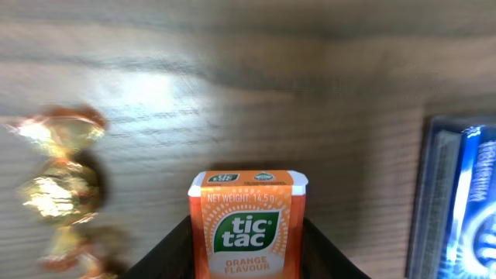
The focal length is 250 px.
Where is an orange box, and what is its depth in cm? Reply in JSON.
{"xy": [248, 205], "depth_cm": 7.9}
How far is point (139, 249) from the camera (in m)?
0.11
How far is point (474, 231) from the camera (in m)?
0.09
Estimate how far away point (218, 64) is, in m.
0.10
